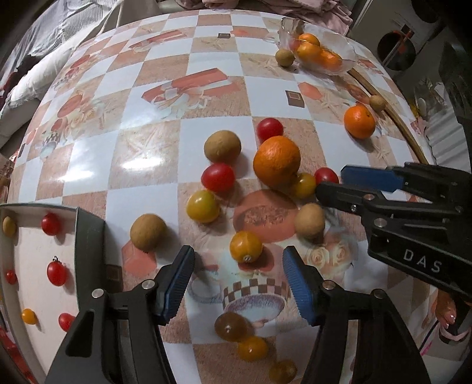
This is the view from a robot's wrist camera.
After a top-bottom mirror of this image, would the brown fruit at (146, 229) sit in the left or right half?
left
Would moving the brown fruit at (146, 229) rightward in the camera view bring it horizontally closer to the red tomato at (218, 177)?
yes
